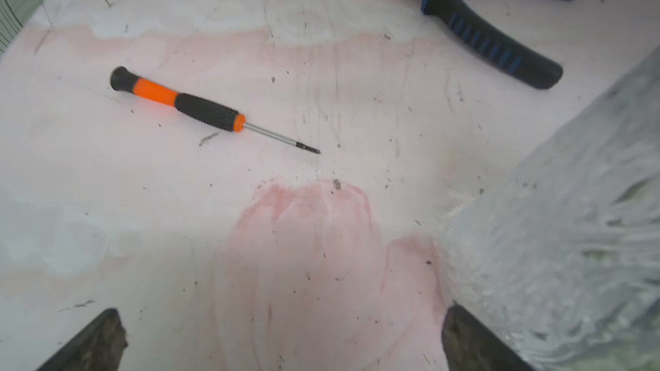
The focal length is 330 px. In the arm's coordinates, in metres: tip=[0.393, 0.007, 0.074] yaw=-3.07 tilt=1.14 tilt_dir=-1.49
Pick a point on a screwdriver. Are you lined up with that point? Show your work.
Screwdriver: at (210, 112)
Where the gripper would land if lowered straight down: (287, 355)
Offset right in the image ≈ -0.046 m
Offset up in the image ≈ 0.119 m
Image right, in the arm's axes = (cos(yaw), sin(yaw)) = (cos(-3.07), sin(-3.07)) = (-0.997, -0.072)
Image up, in the arm's axes = (-sin(yaw), cos(yaw)) = (0.072, -0.997)
Move = offset right × image right + offset up × image up = -0.046 × (-0.997, -0.072) + 0.119 × (0.072, -0.997) = (0.054, -0.115) m
Goal = tip + move = (0.393, 0.007) + (0.054, -0.115) = (0.447, -0.108) m
Distance to move = √(0.054² + (-0.115)²) = 0.127 m
Lined up (within 0.02 m)? 0.127 ≥ 0.02, so no
